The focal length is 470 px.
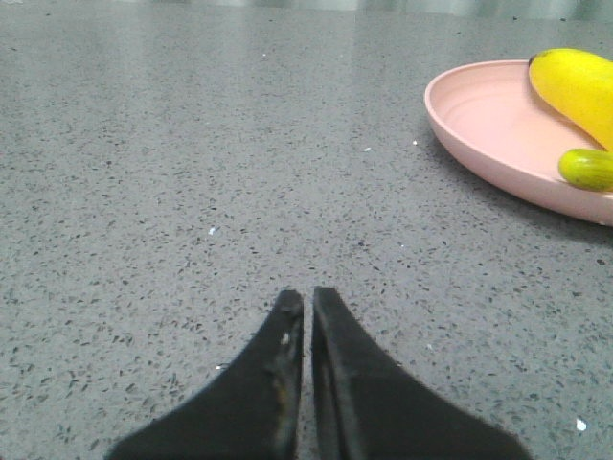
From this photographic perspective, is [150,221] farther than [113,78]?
No

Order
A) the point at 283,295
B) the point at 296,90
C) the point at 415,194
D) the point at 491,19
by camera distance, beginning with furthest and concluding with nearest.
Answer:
the point at 491,19, the point at 296,90, the point at 415,194, the point at 283,295

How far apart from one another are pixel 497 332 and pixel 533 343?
0.48 inches

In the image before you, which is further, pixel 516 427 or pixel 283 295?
pixel 516 427

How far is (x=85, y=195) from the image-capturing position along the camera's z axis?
0.783ft

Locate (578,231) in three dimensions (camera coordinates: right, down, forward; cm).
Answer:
(13.3, 1.0, 23.3)

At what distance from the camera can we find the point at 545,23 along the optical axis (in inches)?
24.89

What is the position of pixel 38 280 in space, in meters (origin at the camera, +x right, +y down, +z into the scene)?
(-0.105, 0.027, 0.187)

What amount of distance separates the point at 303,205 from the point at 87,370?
0.402 feet

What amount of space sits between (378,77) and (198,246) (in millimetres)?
269

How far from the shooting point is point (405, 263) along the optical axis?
0.207 meters

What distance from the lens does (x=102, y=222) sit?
0.724 feet

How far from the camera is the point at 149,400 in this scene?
14.7cm

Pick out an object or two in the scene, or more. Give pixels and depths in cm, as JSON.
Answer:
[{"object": "plate", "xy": [484, 126], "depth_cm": 32.2}]

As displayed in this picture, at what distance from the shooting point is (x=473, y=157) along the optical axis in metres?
0.244

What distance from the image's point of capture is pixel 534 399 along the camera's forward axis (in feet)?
0.506

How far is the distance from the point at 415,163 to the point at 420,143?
0.030m

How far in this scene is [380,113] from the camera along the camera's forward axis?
13.63 inches
